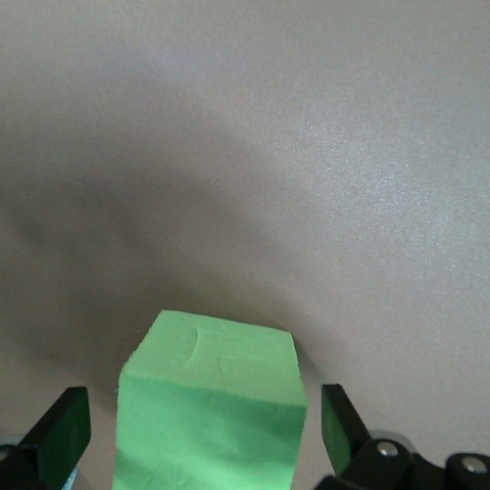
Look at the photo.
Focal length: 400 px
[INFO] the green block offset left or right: 0.4 cm to the right.
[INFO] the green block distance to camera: 12.2 cm.
